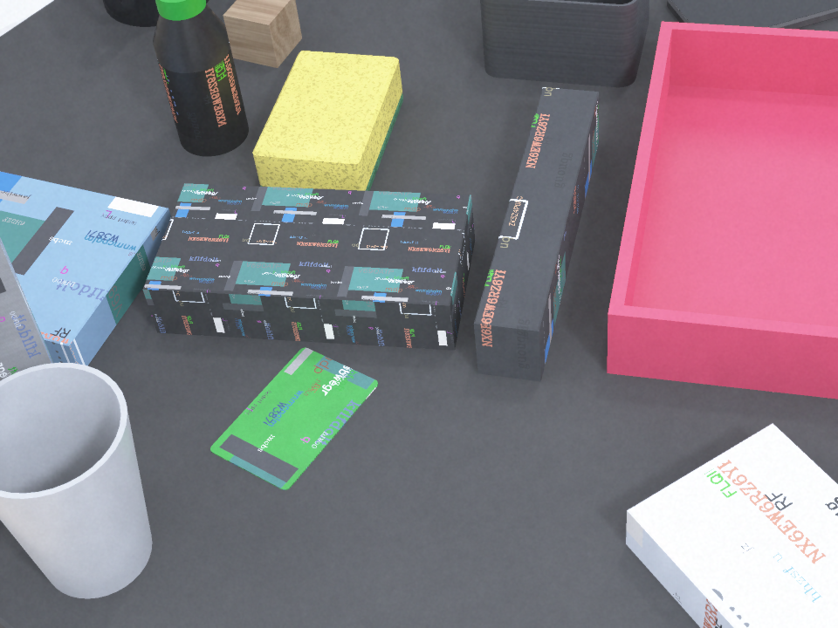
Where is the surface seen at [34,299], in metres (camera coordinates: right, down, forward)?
(-0.223, -0.008, 0.817)

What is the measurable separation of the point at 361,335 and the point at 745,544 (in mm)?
251

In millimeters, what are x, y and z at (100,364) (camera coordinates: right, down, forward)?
(-184, 29, 814)

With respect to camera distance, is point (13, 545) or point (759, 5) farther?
point (759, 5)

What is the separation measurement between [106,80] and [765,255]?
18.80 inches

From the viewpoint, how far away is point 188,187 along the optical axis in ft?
2.80

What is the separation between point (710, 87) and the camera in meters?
0.93

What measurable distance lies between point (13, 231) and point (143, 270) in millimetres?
85

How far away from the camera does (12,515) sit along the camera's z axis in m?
0.64

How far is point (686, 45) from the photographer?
91.0 centimetres

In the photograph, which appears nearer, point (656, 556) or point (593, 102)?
point (656, 556)

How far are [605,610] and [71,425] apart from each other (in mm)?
277

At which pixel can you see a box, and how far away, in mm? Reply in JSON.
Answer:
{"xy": [314, 265], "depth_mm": 799}

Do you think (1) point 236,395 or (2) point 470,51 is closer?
(1) point 236,395

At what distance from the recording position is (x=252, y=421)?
774mm

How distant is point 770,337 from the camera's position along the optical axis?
72.7 cm

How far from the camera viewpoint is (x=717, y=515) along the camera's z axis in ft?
2.20

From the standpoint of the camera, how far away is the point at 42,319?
2.641 feet
